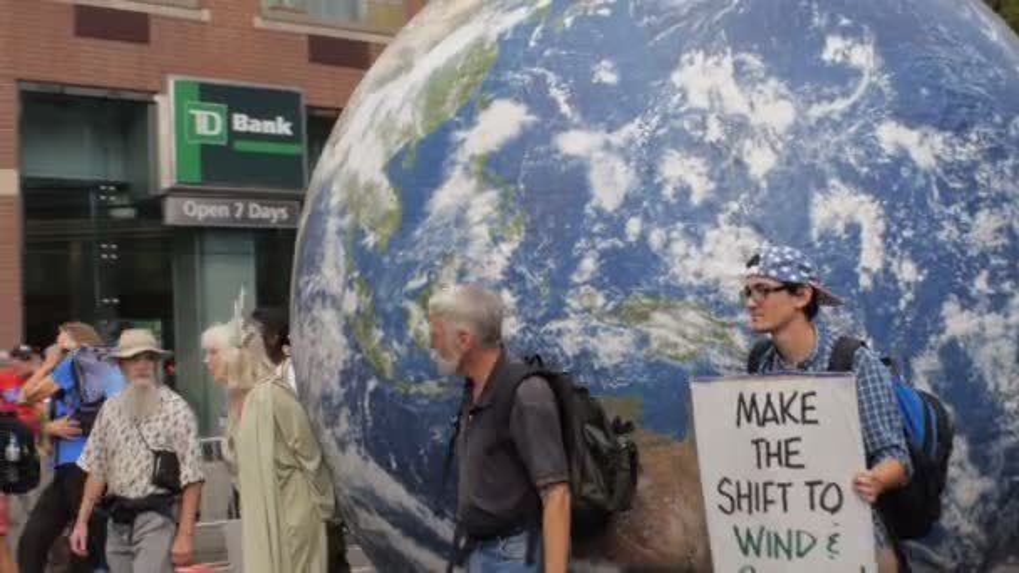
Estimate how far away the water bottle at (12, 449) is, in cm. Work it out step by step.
Endpoints: (12, 432), (11, 462)
True size ≈ 14.7 cm
Size in pixels = √((12 − 11)² + (462 − 432)²) = 30 px
Focal length ≈ 1510 px
Depth = focal length × true size ÷ size in pixels = 1510 × 14.7 ÷ 30 = 739.9 cm
